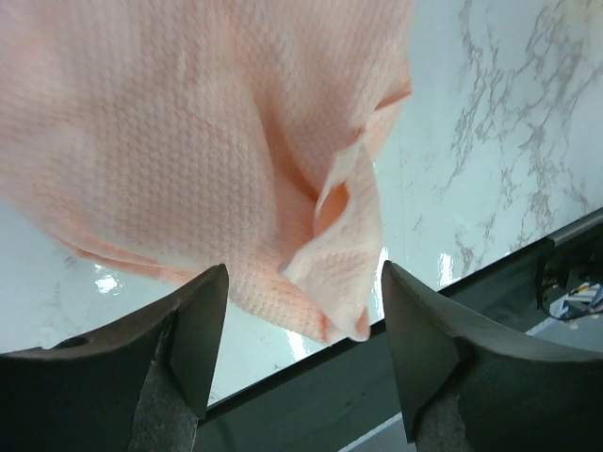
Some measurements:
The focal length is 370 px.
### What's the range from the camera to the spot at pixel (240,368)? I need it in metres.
About 0.268 metres.

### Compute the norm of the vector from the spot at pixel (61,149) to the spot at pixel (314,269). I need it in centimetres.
About 13.5 centimetres.

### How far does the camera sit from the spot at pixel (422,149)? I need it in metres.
About 0.270 metres.

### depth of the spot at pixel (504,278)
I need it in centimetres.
About 37.7 centimetres.

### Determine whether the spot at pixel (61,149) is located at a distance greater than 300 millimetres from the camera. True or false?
False.

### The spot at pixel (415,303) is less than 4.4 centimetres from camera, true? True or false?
False.

